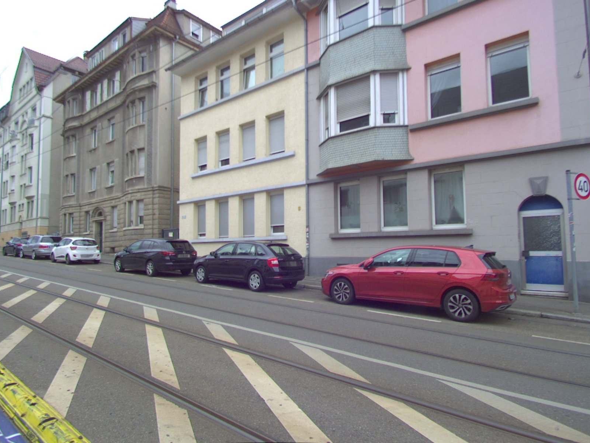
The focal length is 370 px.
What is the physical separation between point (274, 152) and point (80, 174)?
21076 millimetres

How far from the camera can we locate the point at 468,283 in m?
7.20

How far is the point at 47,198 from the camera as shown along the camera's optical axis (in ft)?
113

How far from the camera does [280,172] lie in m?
15.3

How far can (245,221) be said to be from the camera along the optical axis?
16.7 metres

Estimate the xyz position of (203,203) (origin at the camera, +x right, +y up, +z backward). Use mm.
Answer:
(-4701, 899, -18706)

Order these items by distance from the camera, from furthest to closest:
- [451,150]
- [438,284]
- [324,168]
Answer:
[324,168] → [451,150] → [438,284]

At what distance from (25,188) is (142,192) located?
21.7 meters

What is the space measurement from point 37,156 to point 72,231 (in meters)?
11.5

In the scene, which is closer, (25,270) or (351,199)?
(351,199)

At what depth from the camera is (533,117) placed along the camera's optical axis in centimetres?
1003

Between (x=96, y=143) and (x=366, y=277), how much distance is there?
26.8m

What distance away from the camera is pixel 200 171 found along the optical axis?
1834 centimetres

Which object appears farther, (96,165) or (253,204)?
(96,165)

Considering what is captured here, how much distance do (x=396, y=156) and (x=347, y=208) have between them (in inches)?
116

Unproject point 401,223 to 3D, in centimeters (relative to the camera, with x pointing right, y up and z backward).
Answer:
(349, -7, -1232)

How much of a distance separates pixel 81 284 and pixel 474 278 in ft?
34.8

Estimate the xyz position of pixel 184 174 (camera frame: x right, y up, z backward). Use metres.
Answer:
(-5.94, 2.46, -19.41)

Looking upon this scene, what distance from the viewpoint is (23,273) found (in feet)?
46.5

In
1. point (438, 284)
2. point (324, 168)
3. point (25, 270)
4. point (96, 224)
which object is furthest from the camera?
point (96, 224)

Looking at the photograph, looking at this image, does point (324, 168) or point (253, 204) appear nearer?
point (324, 168)

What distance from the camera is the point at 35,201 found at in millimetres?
34592

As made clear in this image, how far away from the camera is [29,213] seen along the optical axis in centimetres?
3548
